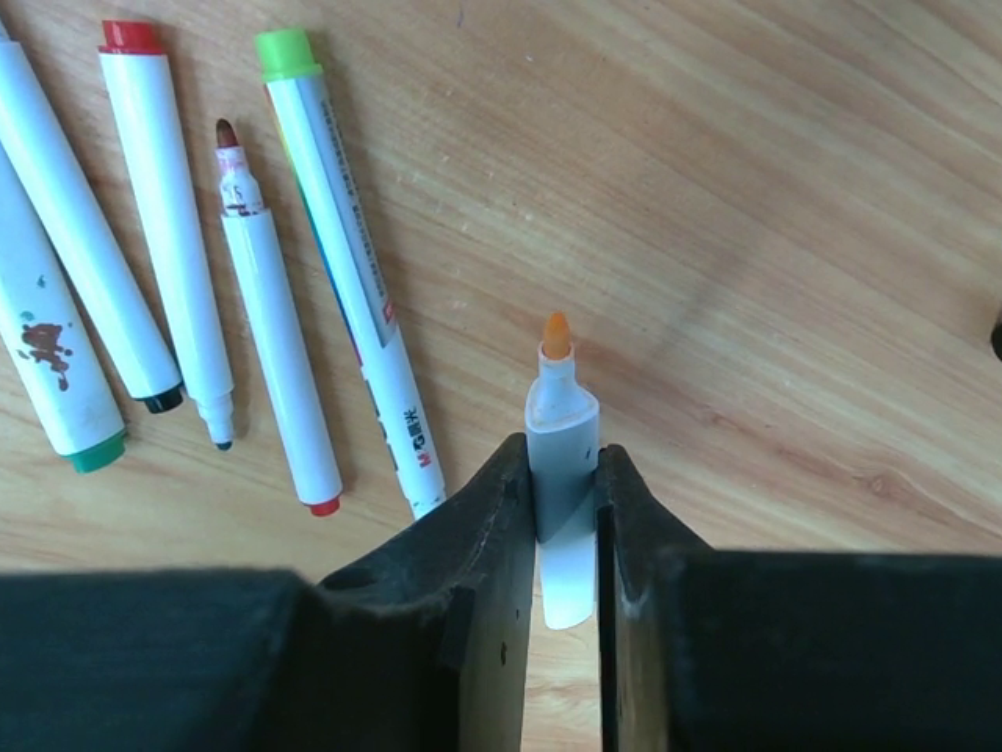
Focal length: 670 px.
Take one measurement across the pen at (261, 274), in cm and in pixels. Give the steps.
Physical span ≈ 8.6 cm
Edges: (221, 121), (325, 514)
Span in pixels = √((325 − 221)² + (514 − 121)²) = 407 px
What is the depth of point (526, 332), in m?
0.153
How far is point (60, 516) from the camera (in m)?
0.158
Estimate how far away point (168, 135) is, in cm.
12.0
